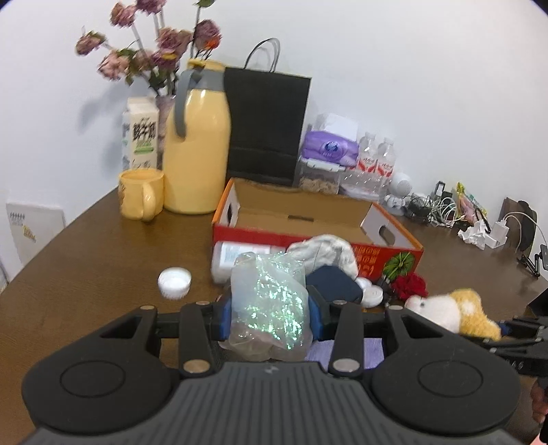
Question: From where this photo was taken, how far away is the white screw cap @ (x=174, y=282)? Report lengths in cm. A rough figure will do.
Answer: Approx. 29 cm

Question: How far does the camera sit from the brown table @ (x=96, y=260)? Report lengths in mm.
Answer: Approx. 314 mm

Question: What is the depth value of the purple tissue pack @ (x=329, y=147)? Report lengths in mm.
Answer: Approx. 582 mm

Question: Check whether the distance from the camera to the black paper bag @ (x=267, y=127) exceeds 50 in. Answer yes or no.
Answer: No

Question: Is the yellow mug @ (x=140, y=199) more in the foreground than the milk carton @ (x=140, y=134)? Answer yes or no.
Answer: Yes

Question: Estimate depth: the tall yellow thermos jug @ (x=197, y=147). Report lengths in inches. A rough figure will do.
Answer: Approx. 18 in

